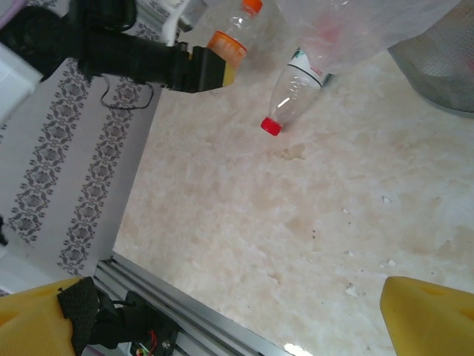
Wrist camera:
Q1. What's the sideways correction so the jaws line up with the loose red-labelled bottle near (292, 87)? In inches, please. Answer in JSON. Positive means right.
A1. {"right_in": 3.4}

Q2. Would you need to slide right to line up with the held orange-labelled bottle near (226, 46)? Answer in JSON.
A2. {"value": false}

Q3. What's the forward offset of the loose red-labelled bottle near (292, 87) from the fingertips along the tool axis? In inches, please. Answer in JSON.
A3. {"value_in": 15.4}

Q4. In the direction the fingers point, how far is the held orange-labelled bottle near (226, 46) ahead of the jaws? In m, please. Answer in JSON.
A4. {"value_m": 0.401}

